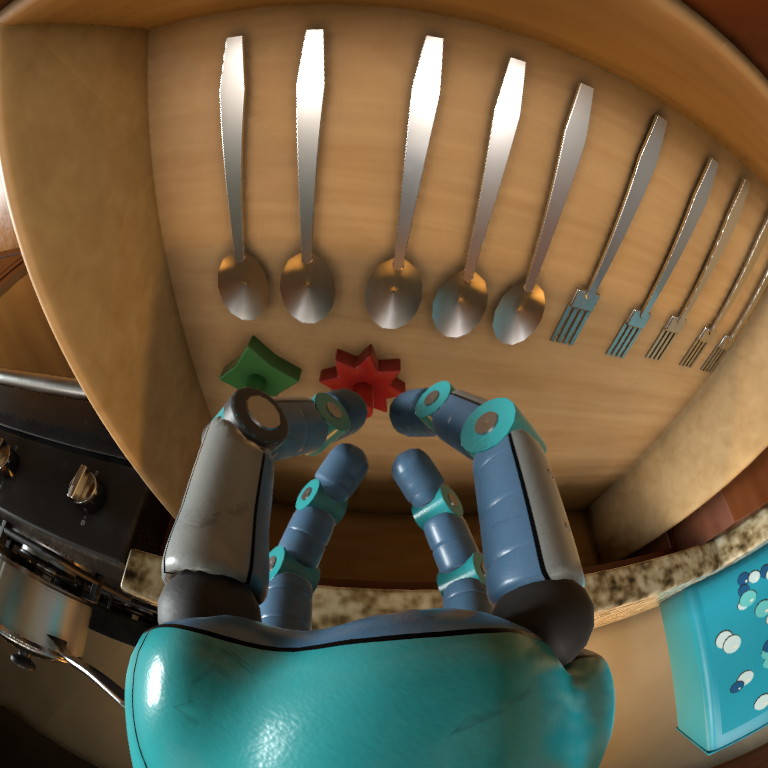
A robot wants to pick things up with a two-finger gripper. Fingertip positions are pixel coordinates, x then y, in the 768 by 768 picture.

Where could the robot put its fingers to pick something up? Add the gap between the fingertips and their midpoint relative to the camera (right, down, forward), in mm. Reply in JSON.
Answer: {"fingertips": [[602, 211], [638, 225]], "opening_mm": 34, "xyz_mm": [159, -111, 182]}

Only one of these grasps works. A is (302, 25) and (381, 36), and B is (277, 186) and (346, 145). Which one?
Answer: B

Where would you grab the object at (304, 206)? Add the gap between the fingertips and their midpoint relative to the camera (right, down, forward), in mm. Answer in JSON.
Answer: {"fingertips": [[282, 188], [336, 185]], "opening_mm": 32, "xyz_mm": [-43, -114, 181]}

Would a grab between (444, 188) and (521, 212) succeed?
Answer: Yes

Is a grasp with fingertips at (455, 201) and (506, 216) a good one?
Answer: Yes

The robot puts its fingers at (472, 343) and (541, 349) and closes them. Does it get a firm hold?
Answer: No

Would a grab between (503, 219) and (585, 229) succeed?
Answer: Yes

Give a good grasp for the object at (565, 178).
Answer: [[523, 220], [568, 228]]

